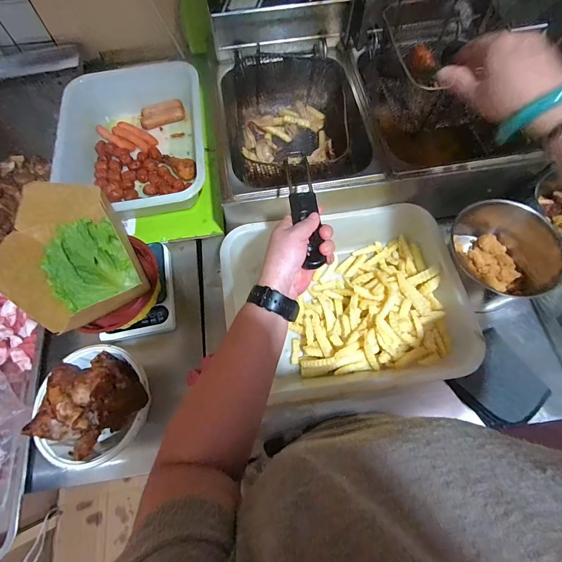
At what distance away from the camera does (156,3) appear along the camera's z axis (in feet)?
2.426

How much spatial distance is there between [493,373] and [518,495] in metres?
0.423

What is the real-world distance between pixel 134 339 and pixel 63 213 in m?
0.244

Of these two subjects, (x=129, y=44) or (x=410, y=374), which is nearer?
(x=410, y=374)

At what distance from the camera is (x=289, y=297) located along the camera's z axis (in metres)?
0.358

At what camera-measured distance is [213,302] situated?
0.628 metres

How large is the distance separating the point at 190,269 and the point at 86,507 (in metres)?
1.102

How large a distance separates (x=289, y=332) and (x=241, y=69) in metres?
0.518

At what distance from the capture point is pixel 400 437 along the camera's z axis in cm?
25.9

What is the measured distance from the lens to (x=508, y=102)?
0.959 feet

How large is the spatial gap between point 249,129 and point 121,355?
1.516 ft

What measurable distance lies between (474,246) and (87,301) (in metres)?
0.724

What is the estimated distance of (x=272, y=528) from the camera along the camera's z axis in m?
0.204

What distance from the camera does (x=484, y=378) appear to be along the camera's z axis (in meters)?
0.555

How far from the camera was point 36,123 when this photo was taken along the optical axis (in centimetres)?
92.6

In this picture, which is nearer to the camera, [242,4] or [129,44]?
[242,4]

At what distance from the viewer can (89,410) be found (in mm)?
421

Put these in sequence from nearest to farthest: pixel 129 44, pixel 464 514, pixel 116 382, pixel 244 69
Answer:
pixel 464 514, pixel 116 382, pixel 244 69, pixel 129 44

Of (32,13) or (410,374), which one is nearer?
(410,374)

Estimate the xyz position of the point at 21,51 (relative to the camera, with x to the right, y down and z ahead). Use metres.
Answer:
(-0.688, -0.610, 0.797)

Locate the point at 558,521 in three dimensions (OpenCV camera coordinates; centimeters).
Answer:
(14.2, 12.3, 17.6)

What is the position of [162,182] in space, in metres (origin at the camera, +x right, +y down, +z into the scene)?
(-0.259, -0.216, 0.679)

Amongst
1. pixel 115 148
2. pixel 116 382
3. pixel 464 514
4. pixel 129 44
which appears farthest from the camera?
pixel 129 44
